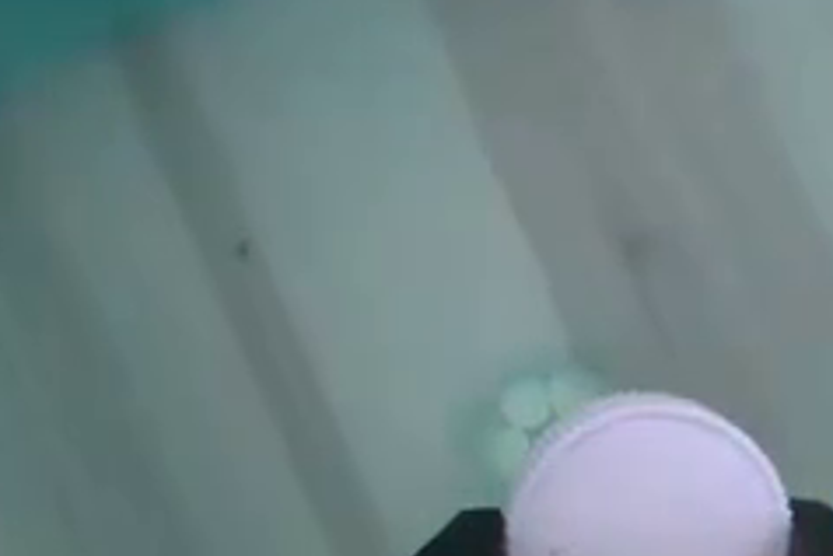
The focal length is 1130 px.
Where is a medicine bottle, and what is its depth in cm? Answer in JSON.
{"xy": [642, 540], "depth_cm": 9.8}
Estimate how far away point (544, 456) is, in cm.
9.8
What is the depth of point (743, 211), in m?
0.156
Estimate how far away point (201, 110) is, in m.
0.156
